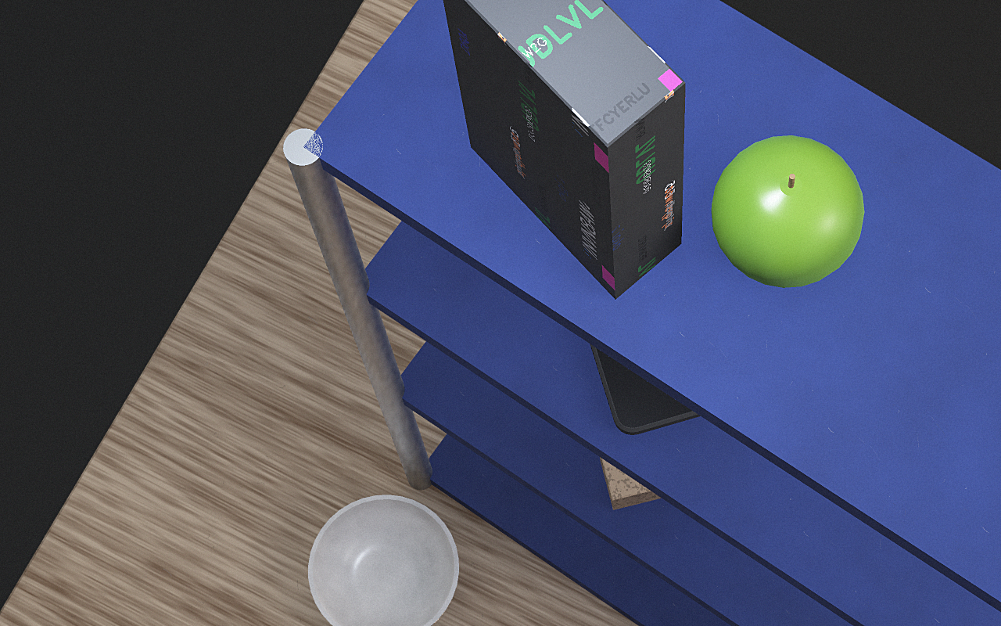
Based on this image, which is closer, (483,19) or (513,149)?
(483,19)

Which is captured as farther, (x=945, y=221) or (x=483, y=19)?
(x=945, y=221)

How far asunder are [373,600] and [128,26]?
1074 mm

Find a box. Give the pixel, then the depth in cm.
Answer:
(576, 126), 91.4 cm

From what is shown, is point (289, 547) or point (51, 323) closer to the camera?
point (289, 547)

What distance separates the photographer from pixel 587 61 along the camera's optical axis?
0.91m

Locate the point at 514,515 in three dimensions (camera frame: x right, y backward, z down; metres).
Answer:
(0.009, -1.610, 0.135)

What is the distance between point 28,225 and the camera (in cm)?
244.9

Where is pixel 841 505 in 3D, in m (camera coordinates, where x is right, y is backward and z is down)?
(0.146, -1.037, 0.083)

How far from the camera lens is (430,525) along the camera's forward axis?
5.268ft

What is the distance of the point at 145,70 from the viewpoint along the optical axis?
2.50m

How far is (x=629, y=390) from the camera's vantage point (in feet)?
4.05

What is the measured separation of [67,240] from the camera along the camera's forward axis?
244.1cm

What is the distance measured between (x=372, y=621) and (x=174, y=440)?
19.0 cm

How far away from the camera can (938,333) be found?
1048 mm

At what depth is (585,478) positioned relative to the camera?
4.667 ft

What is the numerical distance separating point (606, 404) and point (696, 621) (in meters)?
0.38

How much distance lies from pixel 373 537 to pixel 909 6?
1088 millimetres
